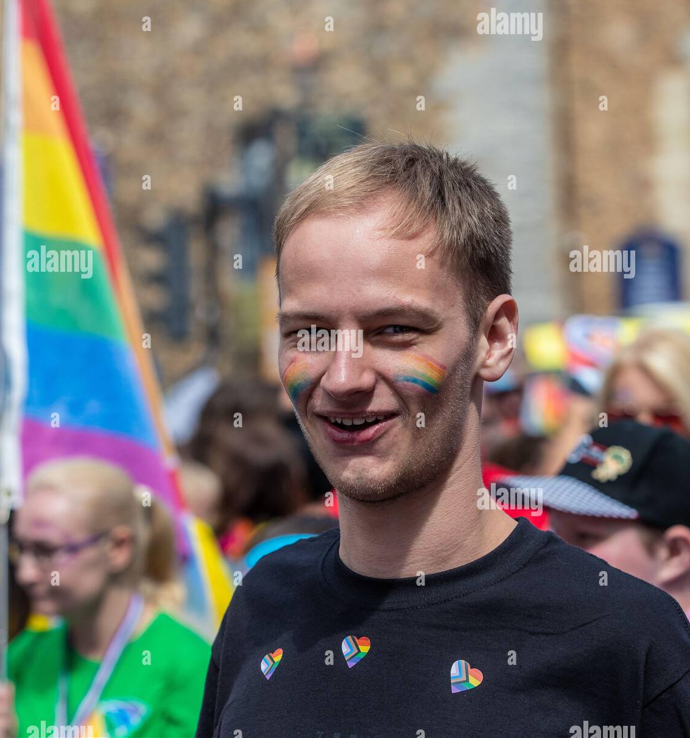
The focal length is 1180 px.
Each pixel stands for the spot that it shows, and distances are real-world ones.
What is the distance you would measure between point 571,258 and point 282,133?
4283 millimetres

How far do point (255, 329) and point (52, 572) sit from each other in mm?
11698

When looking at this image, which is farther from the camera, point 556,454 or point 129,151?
point 129,151

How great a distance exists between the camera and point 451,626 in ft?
4.49

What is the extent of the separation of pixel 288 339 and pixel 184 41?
1484cm

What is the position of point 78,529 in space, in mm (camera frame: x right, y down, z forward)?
(-645, 389, 2839)

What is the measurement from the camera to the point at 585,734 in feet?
4.27

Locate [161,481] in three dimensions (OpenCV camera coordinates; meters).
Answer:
(-0.54, 0.33, 3.45)

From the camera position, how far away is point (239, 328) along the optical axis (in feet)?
48.4

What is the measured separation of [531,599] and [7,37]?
2.91m

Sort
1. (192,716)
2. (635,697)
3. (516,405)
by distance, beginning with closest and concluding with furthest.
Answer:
1. (635,697)
2. (192,716)
3. (516,405)

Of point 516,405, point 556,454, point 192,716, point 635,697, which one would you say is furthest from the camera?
point 516,405

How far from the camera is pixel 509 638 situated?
1.35 metres

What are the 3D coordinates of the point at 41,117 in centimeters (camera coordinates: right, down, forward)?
(-92, -76, 354)

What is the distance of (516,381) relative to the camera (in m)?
5.82

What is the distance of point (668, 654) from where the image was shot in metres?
1.35

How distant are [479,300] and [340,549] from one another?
0.37 metres

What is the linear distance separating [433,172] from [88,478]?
1758 mm

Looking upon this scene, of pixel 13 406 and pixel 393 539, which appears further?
pixel 13 406

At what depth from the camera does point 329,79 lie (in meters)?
15.1

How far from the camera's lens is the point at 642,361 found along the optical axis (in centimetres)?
342

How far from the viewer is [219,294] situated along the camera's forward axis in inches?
610

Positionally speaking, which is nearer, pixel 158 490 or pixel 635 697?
pixel 635 697
